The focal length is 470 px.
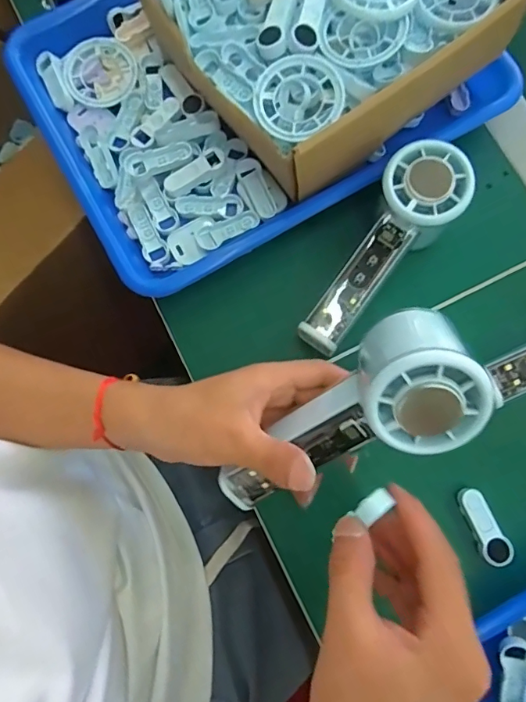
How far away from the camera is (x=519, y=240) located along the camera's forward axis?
371 mm

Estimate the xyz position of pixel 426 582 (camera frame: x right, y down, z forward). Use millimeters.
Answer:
(72, 101, 206)

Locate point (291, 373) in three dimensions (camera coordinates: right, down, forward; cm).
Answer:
(1.6, 1.3, 27.5)

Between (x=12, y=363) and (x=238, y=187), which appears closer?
(x=12, y=363)

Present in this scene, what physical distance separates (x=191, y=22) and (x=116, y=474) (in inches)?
13.06

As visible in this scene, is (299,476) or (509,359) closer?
(299,476)

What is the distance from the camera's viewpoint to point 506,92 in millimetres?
351

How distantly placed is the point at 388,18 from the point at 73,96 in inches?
9.64

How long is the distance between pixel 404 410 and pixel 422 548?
63 mm

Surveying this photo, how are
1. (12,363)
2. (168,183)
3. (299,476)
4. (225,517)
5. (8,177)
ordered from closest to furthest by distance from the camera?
(299,476), (12,363), (168,183), (225,517), (8,177)

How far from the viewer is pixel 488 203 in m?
0.371

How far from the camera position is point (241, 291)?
15.51 inches

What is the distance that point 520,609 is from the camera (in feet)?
0.921

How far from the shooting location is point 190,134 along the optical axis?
363mm

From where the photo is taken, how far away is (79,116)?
0.385 metres

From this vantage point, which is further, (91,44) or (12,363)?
(91,44)

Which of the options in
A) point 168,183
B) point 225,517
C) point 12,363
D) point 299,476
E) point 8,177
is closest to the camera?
point 299,476

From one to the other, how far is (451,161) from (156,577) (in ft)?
1.165

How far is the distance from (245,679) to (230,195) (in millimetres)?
411

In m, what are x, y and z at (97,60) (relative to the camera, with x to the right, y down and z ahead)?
(-0.134, -0.235, 0.387)

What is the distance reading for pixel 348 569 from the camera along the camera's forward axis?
21.8cm

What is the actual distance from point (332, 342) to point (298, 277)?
0.313 ft

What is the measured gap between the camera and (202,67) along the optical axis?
32.8cm
